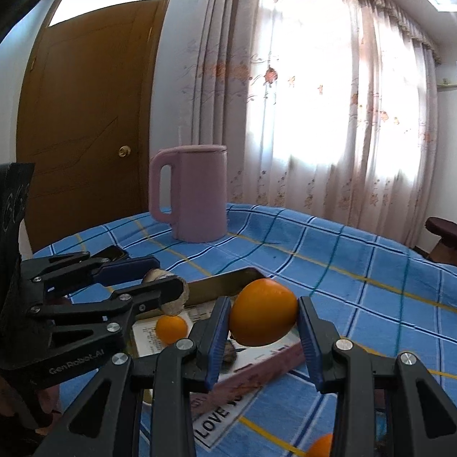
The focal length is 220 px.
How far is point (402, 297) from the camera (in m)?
0.329
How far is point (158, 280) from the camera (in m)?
0.137
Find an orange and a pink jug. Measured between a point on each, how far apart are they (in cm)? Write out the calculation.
Orange: at (264, 311), depth: about 10.5 cm
Pink jug: at (198, 217), depth: about 47.1 cm
Difference in the image plane: about 16.9 cm
Depth difference = 47.1 - 10.5 = 36.6 cm
Total distance = sqrt(difference in the image plane^2 + depth difference^2) = sqrt(16.9^2 + 36.6^2) = 40.3 cm
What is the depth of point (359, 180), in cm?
139.7
